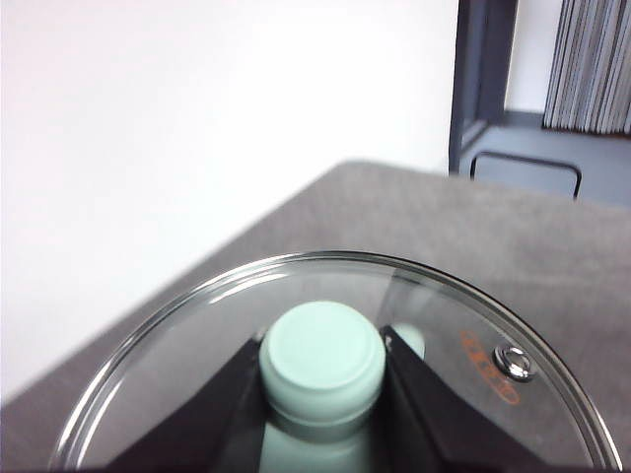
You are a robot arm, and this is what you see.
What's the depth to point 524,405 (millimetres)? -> 140 millimetres
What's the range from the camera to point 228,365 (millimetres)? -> 101 millimetres
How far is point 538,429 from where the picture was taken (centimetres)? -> 13.5 centimetres
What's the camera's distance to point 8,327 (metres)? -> 0.450 metres
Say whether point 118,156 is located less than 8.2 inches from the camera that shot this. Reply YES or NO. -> NO
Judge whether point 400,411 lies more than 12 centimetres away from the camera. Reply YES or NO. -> NO
